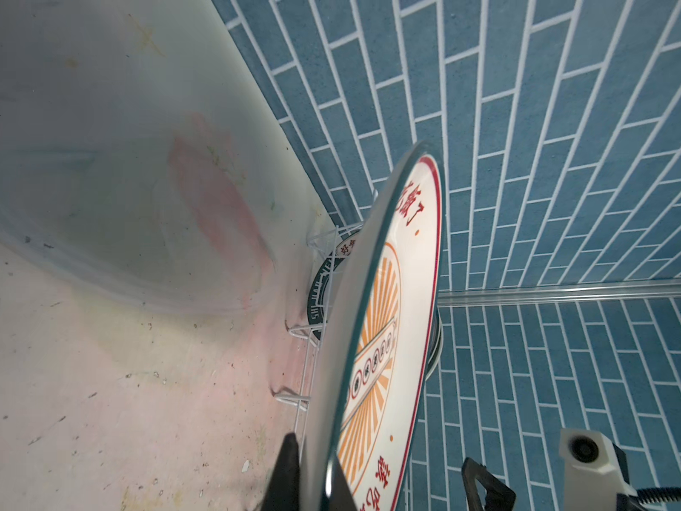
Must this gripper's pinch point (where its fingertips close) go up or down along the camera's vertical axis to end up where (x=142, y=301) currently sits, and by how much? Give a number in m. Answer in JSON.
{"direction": "up", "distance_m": 0.027}

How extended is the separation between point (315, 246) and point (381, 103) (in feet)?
0.719

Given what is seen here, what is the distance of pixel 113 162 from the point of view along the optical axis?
0.604 ft

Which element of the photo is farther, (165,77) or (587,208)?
(587,208)

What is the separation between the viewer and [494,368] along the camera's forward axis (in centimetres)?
77.3

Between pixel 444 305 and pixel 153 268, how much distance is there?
825 millimetres

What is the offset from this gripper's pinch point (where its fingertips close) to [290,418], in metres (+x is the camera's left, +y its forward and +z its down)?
(0.055, 0.274, 0.146)

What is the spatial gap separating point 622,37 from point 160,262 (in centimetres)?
50.3

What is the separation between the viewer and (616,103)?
41.6 cm

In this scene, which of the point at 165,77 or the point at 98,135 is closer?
the point at 98,135

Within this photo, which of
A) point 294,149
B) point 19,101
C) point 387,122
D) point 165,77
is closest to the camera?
point 19,101

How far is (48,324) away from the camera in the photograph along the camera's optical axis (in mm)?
137

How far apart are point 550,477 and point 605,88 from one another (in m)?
0.691

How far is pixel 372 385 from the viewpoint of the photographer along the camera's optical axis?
17.3cm

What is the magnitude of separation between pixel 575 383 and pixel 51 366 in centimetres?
94.2

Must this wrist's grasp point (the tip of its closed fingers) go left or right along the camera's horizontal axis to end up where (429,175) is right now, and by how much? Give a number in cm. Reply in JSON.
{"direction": "right", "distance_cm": 5.7}

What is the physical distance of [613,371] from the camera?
0.719m

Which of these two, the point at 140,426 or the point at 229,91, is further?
the point at 229,91

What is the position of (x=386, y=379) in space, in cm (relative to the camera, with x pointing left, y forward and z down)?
(-3.0, 19.6, 8.0)

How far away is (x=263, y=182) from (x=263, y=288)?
126 mm

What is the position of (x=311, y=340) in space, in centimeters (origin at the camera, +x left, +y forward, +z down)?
(4.7, 43.1, 12.3)

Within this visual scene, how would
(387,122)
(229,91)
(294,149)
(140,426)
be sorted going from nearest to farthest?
(140,426), (229,91), (387,122), (294,149)

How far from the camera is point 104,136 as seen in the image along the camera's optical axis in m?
0.180

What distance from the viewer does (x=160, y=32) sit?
23.6 cm

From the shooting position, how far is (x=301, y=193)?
1.521ft

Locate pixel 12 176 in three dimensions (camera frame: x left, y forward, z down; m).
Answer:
(0.171, 0.132, -0.039)

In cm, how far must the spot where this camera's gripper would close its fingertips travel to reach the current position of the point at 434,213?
14.5
